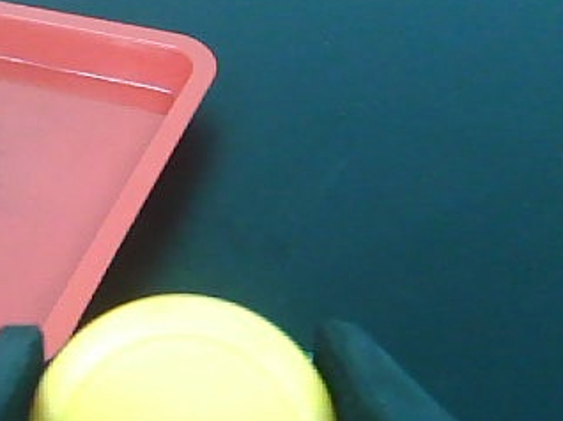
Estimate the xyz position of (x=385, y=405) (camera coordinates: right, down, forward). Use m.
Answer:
(0.011, 0.021, 0.097)

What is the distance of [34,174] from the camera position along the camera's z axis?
49.2 centimetres

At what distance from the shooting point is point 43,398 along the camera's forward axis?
4.04 inches

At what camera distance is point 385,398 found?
0.323 feet

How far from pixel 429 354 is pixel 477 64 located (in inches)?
9.06

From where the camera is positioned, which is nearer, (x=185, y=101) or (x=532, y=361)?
(x=532, y=361)

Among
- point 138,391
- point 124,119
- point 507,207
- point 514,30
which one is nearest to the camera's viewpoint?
point 138,391

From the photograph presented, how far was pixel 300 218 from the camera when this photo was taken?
0.478m

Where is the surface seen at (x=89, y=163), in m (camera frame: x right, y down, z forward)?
(-0.111, -0.027, 0.499)

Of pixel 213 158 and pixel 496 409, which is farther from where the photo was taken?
pixel 213 158

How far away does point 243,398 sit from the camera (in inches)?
3.97

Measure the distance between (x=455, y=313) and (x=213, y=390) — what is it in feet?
1.150

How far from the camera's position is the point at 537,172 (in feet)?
1.670

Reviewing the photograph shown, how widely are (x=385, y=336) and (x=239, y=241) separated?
90 mm

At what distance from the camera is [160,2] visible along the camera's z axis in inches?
24.53

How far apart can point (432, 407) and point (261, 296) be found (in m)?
0.344

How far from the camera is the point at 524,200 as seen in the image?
19.43 inches

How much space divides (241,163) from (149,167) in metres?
0.068

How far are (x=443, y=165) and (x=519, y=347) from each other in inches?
4.84

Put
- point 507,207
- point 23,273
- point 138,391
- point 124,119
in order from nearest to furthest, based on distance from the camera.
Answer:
point 138,391
point 23,273
point 507,207
point 124,119

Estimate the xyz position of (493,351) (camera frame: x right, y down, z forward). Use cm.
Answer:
(9.6, 6.5, 42.5)

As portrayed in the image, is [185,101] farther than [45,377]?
Yes

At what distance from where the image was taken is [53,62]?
559 mm
